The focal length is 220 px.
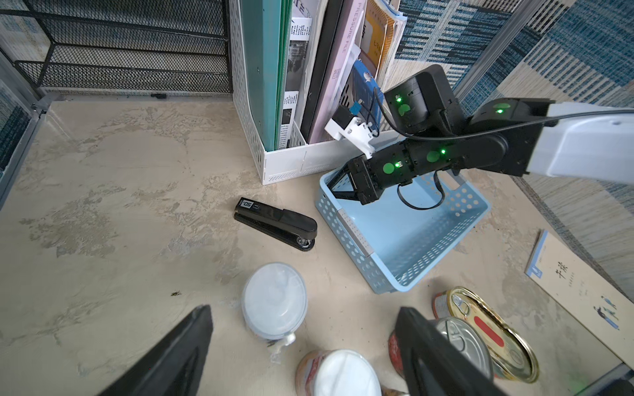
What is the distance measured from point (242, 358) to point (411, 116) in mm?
373

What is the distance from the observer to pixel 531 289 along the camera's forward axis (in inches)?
17.74

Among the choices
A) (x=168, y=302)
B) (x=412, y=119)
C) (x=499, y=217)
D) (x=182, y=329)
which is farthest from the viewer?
(x=499, y=217)

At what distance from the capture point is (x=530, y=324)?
411mm

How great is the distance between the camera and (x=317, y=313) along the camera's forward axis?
348 millimetres

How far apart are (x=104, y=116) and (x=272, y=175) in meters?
0.383

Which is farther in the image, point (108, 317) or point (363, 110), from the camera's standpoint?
point (363, 110)

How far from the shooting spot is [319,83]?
34.5 cm

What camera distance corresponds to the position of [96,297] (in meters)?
0.304

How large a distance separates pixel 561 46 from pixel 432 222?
0.577 metres

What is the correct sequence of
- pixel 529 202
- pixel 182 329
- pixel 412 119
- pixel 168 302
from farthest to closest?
pixel 529 202, pixel 168 302, pixel 412 119, pixel 182 329

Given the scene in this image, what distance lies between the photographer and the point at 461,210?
462 millimetres

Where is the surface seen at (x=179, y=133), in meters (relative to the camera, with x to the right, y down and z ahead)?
(-0.280, -0.122, 0.488)

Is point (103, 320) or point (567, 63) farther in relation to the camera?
point (567, 63)

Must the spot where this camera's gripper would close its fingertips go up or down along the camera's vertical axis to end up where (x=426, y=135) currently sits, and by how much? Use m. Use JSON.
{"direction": "up", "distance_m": 0.120}

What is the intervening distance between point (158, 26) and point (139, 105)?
16.3 centimetres

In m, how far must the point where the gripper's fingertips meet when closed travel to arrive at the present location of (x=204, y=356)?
0.046

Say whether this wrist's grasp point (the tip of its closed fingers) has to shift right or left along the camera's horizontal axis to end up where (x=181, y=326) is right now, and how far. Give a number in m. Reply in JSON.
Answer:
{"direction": "left", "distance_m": 0.045}

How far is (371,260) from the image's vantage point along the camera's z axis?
0.337m

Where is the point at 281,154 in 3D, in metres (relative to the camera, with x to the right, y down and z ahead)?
(-0.047, -0.063, 0.395)

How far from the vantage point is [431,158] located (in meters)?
0.289

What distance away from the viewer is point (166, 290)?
1.065ft

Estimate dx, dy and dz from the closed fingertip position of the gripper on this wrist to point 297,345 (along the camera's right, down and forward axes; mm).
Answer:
(-15, 157, 226)

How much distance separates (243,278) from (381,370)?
242 mm

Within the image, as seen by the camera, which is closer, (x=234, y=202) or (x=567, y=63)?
(x=234, y=202)

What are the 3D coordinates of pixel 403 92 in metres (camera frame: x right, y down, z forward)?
(0.119, -0.116, 0.275)

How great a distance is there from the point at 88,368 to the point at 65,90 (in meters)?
0.512
